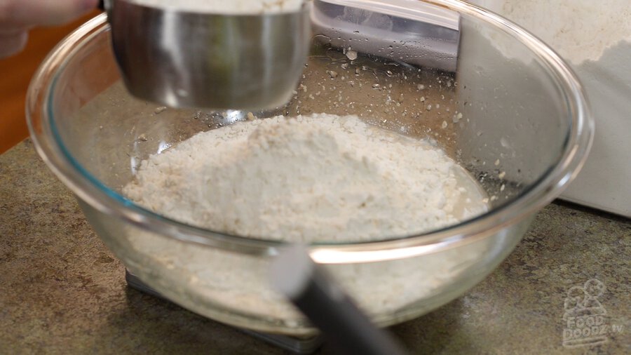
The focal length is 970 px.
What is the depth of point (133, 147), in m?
0.544
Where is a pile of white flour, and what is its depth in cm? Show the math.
Location: (303, 210)
Edges: (130, 229), (486, 204)
Apparent span = √((486 − 130)² + (229 − 204)²) = 357 px
Real span ≈ 17.0 cm
Distance = focal length × real span ÷ apparent span = 970 × 17.0 ÷ 357 = 46.2 cm
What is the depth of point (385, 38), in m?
0.581
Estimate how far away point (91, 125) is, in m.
0.504
